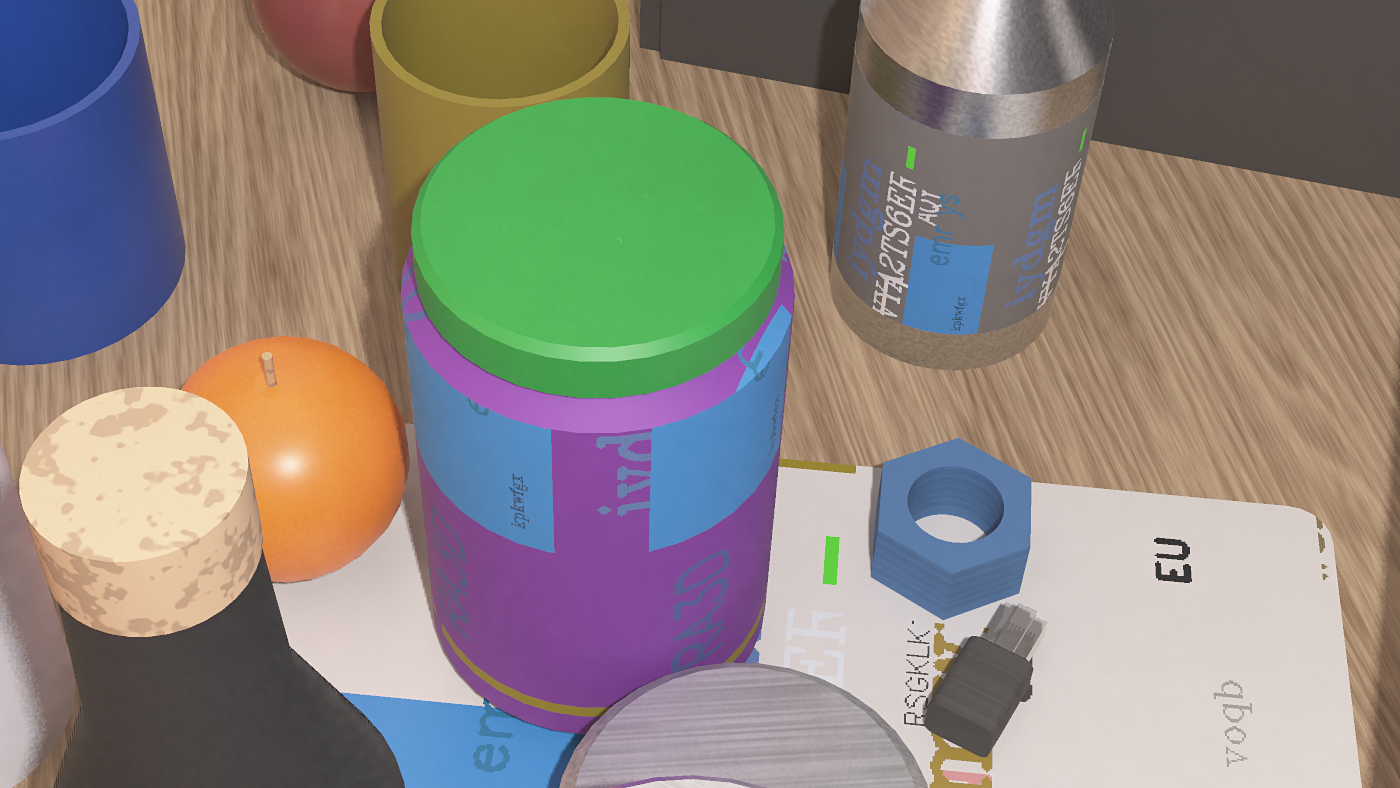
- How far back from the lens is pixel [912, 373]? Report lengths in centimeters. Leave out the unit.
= 62.0
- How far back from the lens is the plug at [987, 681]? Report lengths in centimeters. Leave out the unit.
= 53.8
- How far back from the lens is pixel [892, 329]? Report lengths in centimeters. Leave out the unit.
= 61.6
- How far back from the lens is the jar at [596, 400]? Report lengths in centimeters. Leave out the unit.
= 44.6
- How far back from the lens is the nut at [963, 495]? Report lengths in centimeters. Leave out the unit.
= 58.0
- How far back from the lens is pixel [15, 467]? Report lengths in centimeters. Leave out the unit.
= 58.8
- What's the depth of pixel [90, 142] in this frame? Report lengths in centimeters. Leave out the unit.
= 56.7
